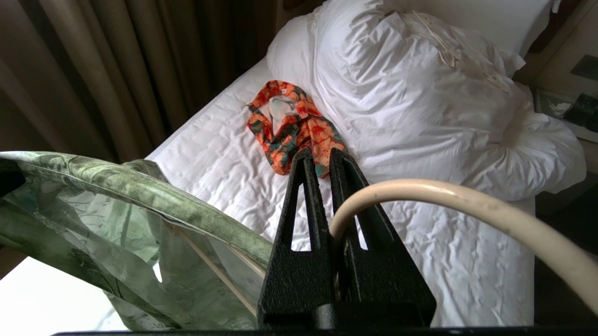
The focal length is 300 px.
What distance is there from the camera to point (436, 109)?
2.726 feet

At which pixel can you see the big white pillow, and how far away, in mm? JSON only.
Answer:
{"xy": [420, 93], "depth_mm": 826}

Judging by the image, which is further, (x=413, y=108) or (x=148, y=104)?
(x=148, y=104)

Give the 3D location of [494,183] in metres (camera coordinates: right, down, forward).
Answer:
(0.576, 0.043, 0.876)

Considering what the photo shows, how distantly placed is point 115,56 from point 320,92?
3.493ft

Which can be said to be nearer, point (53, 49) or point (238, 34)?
point (53, 49)

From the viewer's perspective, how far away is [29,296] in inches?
26.37

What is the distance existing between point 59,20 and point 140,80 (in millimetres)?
379

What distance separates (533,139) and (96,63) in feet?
5.734

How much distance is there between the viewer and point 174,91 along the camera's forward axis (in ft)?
5.446

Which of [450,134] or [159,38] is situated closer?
[450,134]

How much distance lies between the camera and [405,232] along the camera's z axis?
0.855 m

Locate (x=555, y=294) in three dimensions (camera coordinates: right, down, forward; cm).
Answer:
(102.7, 50.7, 118.6)

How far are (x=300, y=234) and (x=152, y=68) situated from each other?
4.182 ft

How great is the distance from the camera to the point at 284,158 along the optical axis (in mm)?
934

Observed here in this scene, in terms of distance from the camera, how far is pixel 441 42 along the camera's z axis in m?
0.882

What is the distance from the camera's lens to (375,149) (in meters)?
0.895

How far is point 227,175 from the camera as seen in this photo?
3.073ft

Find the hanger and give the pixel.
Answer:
(420, 191)
